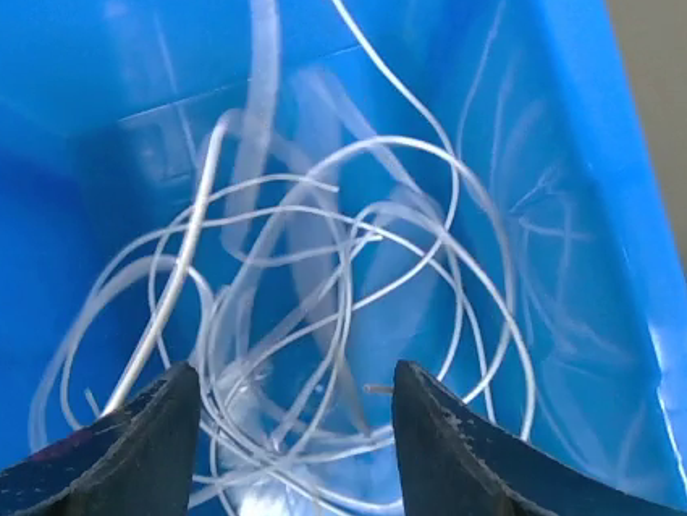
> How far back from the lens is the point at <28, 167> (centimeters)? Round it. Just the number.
19
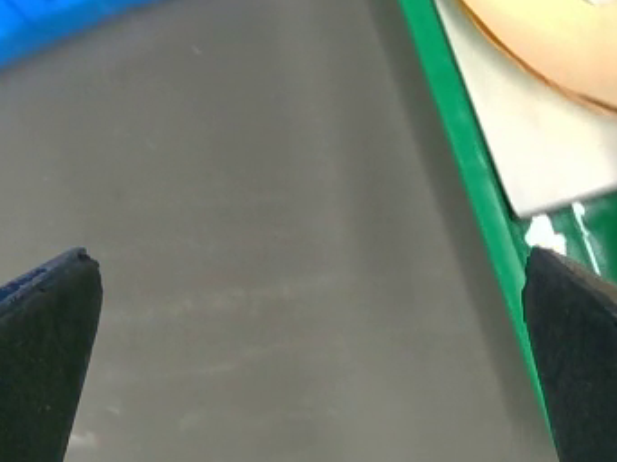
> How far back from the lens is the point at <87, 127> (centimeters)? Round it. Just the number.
36
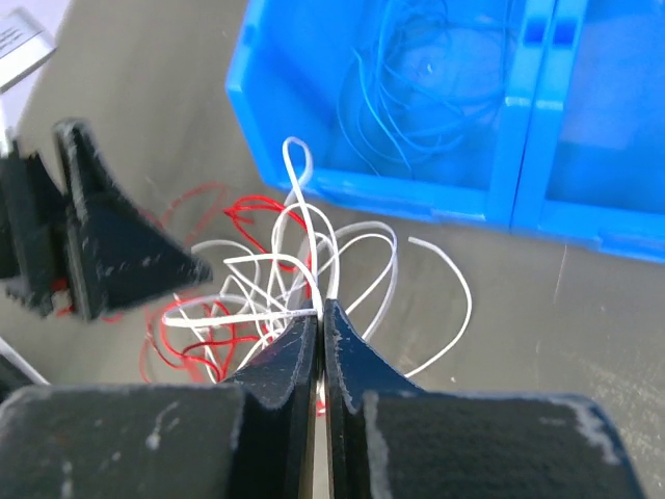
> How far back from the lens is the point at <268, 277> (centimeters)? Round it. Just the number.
32
